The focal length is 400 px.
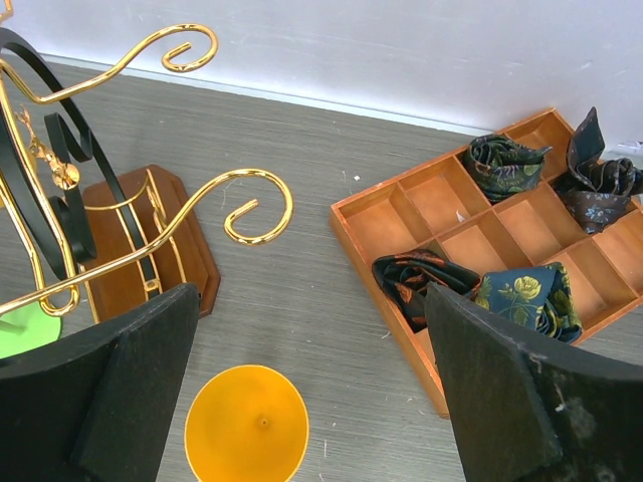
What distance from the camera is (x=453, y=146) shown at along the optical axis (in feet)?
1.831

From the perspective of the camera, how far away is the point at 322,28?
19.11 inches

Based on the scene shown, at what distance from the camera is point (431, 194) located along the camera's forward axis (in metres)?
0.522

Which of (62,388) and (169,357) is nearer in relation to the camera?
(62,388)

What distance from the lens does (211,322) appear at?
0.450m

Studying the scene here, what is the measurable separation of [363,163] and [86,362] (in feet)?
1.621

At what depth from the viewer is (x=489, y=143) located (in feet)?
1.591

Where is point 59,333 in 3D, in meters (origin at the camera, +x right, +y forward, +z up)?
(-0.284, 0.433, -0.098)

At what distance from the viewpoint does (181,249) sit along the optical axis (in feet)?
1.531

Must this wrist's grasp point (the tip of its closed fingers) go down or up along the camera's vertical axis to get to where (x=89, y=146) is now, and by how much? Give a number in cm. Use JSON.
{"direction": "up", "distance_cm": 11.2}

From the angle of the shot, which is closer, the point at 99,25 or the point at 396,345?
the point at 396,345

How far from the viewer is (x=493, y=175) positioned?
1.519 feet

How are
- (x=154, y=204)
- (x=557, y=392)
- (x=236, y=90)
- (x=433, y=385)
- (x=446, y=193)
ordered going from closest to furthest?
(x=557, y=392)
(x=433, y=385)
(x=154, y=204)
(x=446, y=193)
(x=236, y=90)

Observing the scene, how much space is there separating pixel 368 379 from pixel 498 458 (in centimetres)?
35.9

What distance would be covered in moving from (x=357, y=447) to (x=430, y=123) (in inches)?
17.44

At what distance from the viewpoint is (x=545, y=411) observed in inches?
2.83

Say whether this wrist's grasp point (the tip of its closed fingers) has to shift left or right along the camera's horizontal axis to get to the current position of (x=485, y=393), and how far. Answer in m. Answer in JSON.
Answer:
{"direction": "right", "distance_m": 0.044}

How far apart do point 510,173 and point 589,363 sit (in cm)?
43.7

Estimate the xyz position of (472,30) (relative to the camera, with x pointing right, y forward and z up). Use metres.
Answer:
(0.182, 0.453, 0.249)

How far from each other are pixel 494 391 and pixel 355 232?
16.06 inches

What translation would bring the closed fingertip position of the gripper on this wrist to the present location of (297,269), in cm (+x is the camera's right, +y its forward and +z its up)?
(-2.0, 32.9, -1.1)

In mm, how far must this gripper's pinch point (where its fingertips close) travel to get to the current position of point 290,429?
170

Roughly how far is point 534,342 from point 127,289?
0.444m

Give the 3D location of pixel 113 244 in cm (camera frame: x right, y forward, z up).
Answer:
(-24.0, 46.4, 0.1)

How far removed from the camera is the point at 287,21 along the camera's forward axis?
48.5 centimetres

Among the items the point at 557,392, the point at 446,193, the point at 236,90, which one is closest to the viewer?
the point at 557,392
